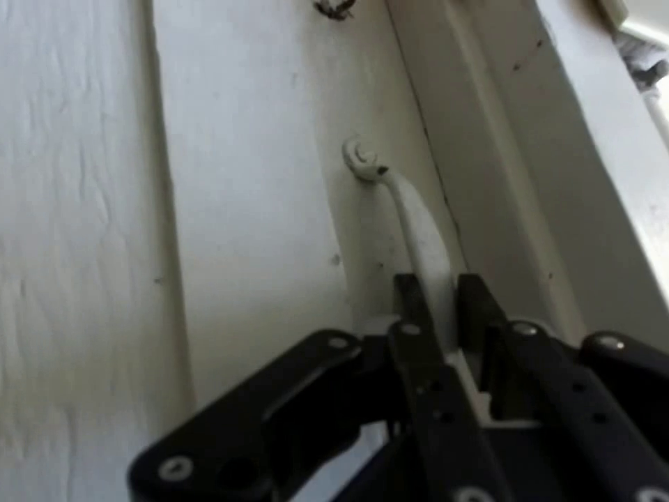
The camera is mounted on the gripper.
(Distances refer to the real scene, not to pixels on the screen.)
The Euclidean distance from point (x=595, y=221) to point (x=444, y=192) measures 2.5 inches.
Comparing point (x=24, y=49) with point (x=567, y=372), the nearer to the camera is point (x=567, y=372).
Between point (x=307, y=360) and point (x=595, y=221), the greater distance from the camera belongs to point (x=595, y=221).
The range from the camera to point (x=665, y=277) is 5.8 inches.
